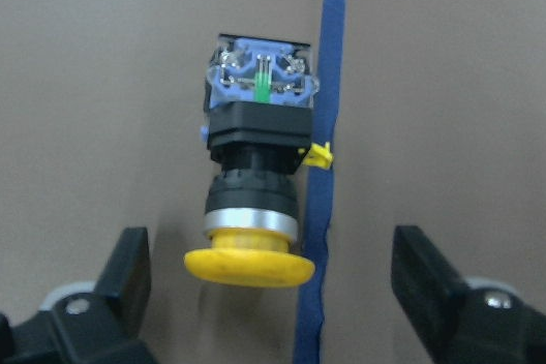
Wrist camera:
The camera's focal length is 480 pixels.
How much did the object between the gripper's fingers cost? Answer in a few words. Can't tell from the photo
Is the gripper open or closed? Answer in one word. Open
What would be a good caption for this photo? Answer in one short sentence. A yellow push button switch lies beside a blue strip, between two black gripper fingers.
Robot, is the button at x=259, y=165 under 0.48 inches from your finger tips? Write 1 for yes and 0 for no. 0
